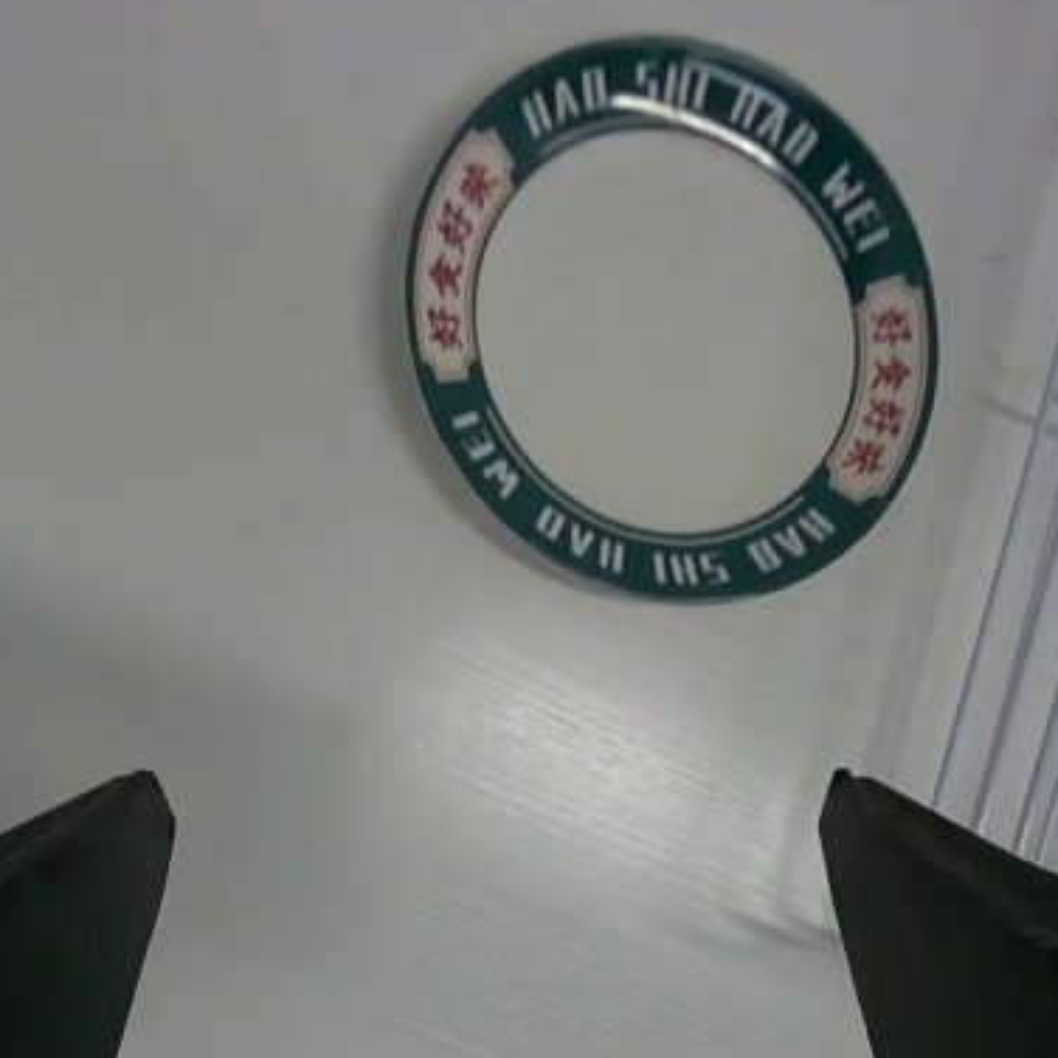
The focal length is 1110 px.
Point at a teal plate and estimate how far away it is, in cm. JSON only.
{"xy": [676, 310], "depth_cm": 35.8}
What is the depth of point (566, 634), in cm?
34.8
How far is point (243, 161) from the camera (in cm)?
32.5
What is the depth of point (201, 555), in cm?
32.0
